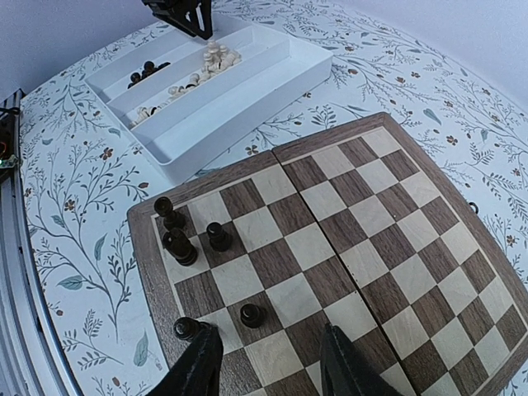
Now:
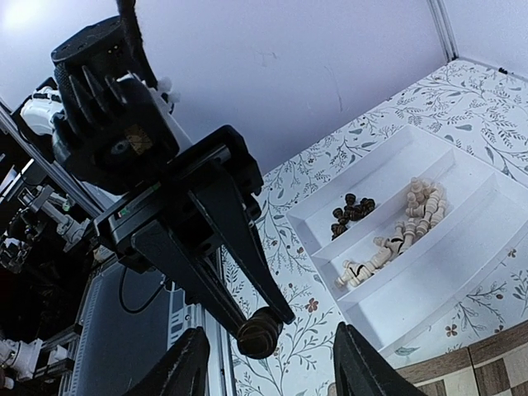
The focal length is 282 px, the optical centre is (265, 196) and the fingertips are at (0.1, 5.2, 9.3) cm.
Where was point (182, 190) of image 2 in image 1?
out of view
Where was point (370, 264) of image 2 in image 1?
[164, 104]
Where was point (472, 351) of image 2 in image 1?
[276, 151]
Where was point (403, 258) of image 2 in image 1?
[194, 94]
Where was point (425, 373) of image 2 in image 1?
[229, 175]
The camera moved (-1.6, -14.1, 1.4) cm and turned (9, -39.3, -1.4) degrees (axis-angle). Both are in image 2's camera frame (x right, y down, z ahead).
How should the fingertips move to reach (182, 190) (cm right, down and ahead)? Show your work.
Match in image 1: out of view, so can't triangulate
Depth ~ 13.9 cm
Right of the camera = (x - centre x) * depth / focal length = (182 - 265) * 13.9 / 282 = -4.1 cm
Down from the camera = (y - centre y) * depth / focal length = (190 - 196) * 13.9 / 282 = -0.3 cm
Offset = (right, down, depth) - fingertips = (-4.1, -0.3, 13.9) - (0.1, 5.2, 9.3) = (-4.2, -5.5, 4.6) cm
Between the fingers? no
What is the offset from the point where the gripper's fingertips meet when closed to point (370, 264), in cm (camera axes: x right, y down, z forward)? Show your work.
Match in image 1: (164, 104)
Lens distortion: too large to triangulate
Depth ~ 32.1 cm
Right of the camera ~ 12.9 cm
Down from the camera ~ 8.3 cm
Offset = (right, down, depth) - fingertips = (12.9, 8.3, 32.1) - (0.1, 5.2, 9.3) = (12.8, 3.1, 22.8) cm
Between the fingers? no
